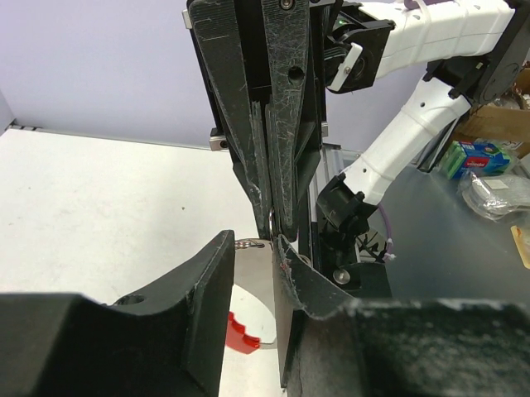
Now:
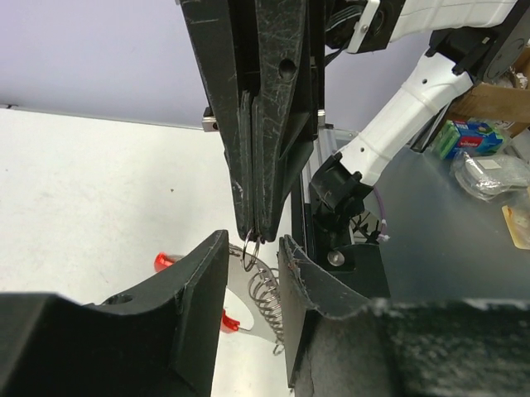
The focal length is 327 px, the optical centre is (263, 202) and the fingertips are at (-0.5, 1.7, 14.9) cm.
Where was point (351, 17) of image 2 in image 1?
[337, 57]
